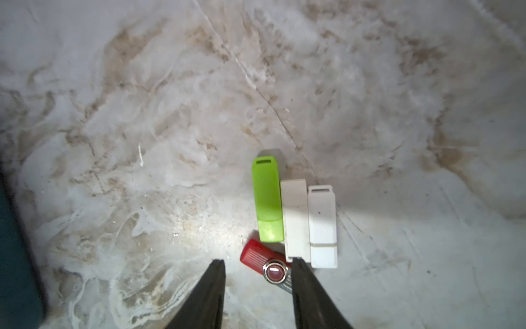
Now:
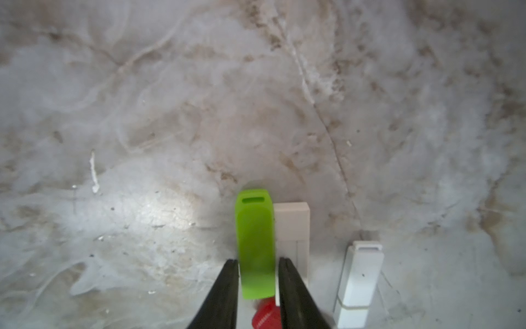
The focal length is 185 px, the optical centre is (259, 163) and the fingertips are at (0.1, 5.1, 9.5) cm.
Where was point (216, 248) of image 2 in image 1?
[210, 199]
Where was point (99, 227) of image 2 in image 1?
[144, 188]
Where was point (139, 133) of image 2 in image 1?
[160, 127]
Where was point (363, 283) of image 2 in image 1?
[323, 221]
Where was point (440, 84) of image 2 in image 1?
[347, 52]
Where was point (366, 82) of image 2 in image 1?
[288, 65]
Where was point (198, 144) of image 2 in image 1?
[191, 128]
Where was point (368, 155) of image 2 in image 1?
[304, 115]
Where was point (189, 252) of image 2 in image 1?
[194, 203]
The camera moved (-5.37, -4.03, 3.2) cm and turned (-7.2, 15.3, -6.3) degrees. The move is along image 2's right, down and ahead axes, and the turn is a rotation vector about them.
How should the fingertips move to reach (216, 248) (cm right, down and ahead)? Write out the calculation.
Same point in image 1: (210, 199)
Lens distortion: small
With the camera's turn undone = (210, 199) rotated by (7.2, -15.3, 6.3) degrees = (150, 169)
Disparity in y = 169 - 248 = -79 px
Pixels from centre = 169 - 163 = 6 px
Depth = (focal length · move down - pixels from centre · move ahead) / disparity = (185 · (-4.03) - 6 · 3.2) / (-79) = (-745.55 - 19.2) / (-79) = -764.75 / (-79) = 9.7 cm
Right of the camera ≈ -2.3 cm
Down from the camera ≈ 4.1 cm
From the fingertips = (right, down, depth) - fingertips = (-2.3, 4.1, 9.7) - (0.1, 5.1, 9.5) = (-2.4, -1.0, 0.2) cm
Between the fingers? maybe
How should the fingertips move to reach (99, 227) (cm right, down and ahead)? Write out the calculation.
Same point in image 1: (144, 188)
Lens distortion: small
With the camera's turn undone = (144, 188) rotated by (7.2, -15.3, 6.3) degrees = (59, 149)
Disparity in y = 149 - 227 = -78 px
Pixels from centre = 149 - 163 = -14 px
Depth = (focal length · move down - pixels from centre · move ahead) / disparity = (185 · (-4.03) - (-14) · 3.2) / (-78) = (-745.55 - (-44.8)) / (-78) = -700.75 / (-78) = 9.0 cm
Right of the camera ≈ -7.8 cm
Down from the camera ≈ 2.9 cm
From the fingertips = (right, down, depth) - fingertips = (-7.8, 2.9, 9.0) - (0.1, 5.1, 9.5) = (-7.9, -2.2, -0.5) cm
Between the fingers? no
